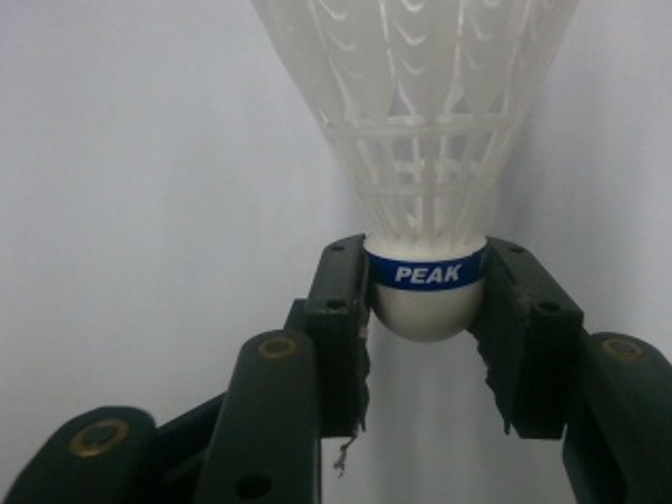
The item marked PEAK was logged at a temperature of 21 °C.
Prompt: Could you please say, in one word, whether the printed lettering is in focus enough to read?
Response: Yes

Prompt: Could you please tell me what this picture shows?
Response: A dark two-jaw gripper is holding a white plastic shuttlecock by its rounded base.

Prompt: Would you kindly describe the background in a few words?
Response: A plain, pale greyish-white surface

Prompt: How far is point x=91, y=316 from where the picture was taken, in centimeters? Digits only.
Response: 14.2

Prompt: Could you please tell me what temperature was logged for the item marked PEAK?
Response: 21 °C

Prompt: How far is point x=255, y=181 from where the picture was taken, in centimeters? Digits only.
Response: 14.3

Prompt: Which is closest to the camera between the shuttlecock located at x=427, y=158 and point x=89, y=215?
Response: shuttlecock located at x=427, y=158

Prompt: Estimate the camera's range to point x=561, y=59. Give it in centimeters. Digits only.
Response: 14.4

